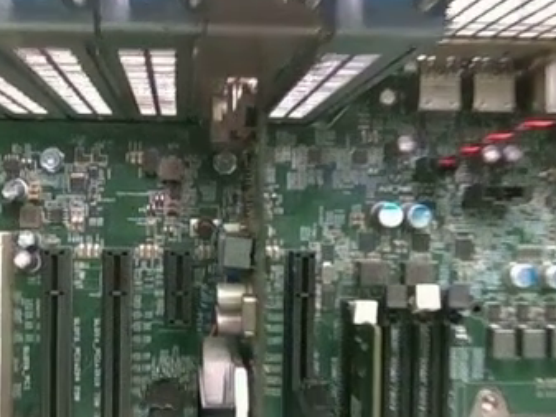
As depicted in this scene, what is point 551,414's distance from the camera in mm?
237

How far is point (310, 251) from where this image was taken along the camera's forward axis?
0.714 ft

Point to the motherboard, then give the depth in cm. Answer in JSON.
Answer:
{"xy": [469, 289], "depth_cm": 21.2}

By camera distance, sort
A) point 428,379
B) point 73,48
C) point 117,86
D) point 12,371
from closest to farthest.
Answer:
point 73,48, point 117,86, point 12,371, point 428,379

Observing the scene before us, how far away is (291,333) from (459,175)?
0.262 feet

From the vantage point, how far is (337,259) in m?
0.228

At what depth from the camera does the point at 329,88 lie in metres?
0.168

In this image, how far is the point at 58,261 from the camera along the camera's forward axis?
0.685 ft

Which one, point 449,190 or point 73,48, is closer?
point 73,48

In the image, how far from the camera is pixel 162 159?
219mm

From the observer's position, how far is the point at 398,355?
0.748ft

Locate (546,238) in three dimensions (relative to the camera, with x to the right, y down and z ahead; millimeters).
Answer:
(93, 10, 238)

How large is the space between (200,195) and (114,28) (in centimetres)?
11.2

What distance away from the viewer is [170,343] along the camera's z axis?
21.9 cm

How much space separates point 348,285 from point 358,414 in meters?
0.043

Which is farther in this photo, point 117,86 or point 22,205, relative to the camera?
point 22,205

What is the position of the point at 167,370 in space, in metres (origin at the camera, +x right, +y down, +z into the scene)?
(-0.038, 0.055, 0.218)
